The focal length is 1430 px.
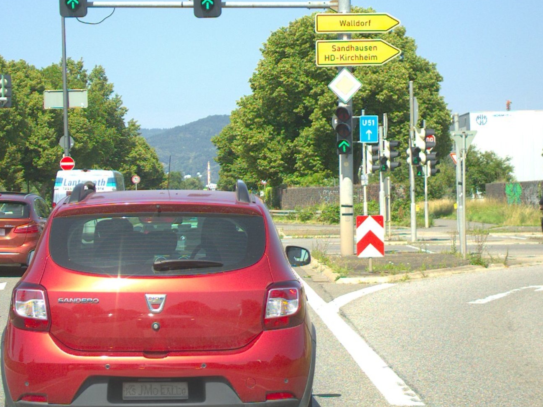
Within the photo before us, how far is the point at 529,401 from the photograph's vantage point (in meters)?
10.6

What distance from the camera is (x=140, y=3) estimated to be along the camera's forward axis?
3382cm

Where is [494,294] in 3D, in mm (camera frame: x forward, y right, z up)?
(22128, 3420, -1391)

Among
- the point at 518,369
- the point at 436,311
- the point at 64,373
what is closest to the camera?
the point at 64,373

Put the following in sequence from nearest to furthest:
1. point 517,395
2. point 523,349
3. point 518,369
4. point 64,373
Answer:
point 64,373 → point 517,395 → point 518,369 → point 523,349

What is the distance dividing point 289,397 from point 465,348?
741 cm

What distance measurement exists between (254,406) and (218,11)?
88.3ft

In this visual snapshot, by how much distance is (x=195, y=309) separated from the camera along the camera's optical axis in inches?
287

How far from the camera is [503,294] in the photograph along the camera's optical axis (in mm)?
21994

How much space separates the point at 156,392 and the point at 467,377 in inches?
208

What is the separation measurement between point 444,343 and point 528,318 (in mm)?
3462

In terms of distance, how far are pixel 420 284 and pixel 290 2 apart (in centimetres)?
1171

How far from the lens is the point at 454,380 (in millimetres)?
11886

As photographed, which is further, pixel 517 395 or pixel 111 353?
pixel 517 395

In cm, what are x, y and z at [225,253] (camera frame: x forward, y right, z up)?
(741, -24, -26)

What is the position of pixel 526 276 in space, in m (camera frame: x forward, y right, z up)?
(26.21, 4.63, -1.33)

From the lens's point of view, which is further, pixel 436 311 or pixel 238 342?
pixel 436 311

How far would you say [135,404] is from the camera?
24.4 feet

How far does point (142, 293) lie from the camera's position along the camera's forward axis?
732 cm

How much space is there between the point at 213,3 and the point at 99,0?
8.80 feet

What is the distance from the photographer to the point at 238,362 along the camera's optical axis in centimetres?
732

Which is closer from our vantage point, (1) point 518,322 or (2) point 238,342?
(2) point 238,342

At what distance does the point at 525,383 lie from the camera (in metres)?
11.7
